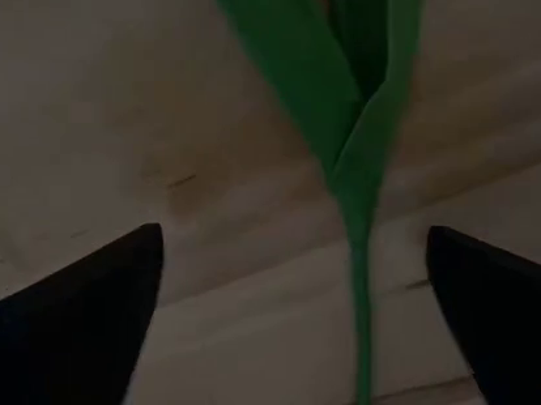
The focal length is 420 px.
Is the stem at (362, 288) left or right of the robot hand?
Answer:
right
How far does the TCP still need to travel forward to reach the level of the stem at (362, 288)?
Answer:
0.2in
